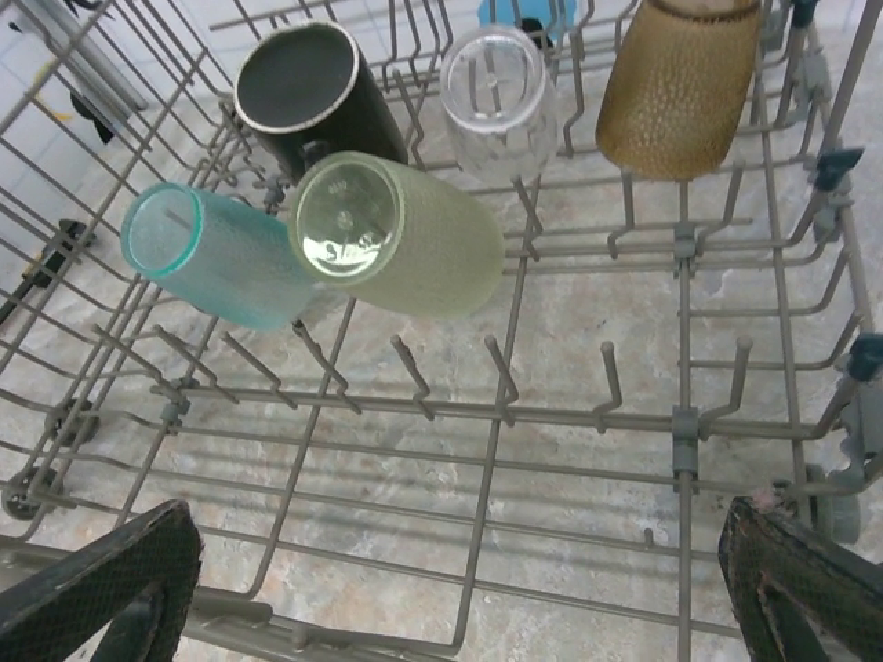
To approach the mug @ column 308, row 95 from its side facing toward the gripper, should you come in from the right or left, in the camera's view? right
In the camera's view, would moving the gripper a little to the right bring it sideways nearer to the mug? no
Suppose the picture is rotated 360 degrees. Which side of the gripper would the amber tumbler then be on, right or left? right
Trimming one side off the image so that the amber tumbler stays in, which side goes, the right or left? left
